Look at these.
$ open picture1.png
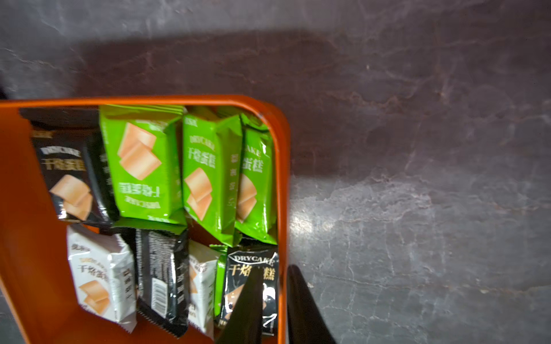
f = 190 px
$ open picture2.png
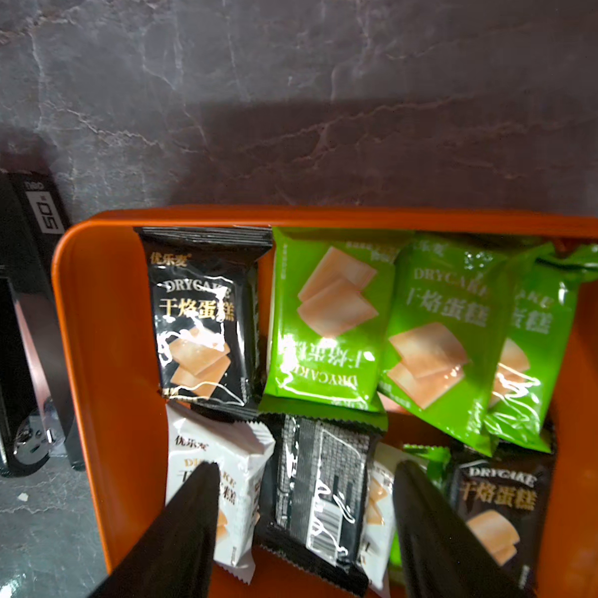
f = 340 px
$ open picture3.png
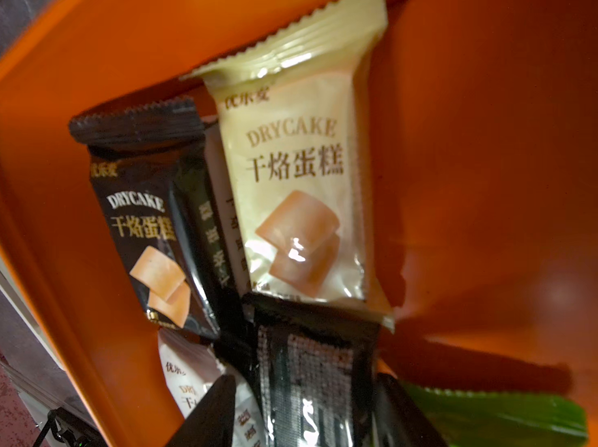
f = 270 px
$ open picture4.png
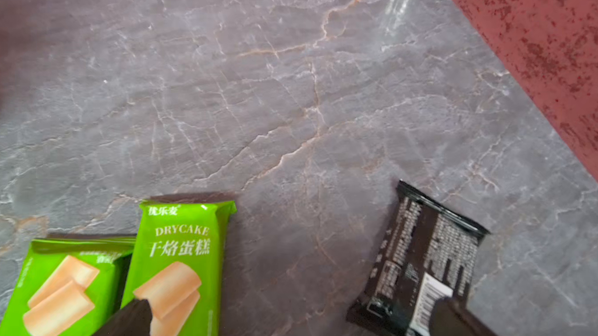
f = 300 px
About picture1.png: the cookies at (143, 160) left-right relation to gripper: left
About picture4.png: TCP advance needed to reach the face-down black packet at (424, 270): 1.9 inches
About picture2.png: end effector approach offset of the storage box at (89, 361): 1.5 inches
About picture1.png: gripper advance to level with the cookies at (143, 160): 1.9 inches
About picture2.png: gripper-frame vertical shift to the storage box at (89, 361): up: 0.4 inches
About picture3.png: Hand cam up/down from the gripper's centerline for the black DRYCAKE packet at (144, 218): up
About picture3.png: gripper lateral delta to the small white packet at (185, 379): left: 1.9 inches
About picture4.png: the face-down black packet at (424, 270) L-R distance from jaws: right: 2.7 inches
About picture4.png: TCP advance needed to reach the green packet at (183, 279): 1.5 inches
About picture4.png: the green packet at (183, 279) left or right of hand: left
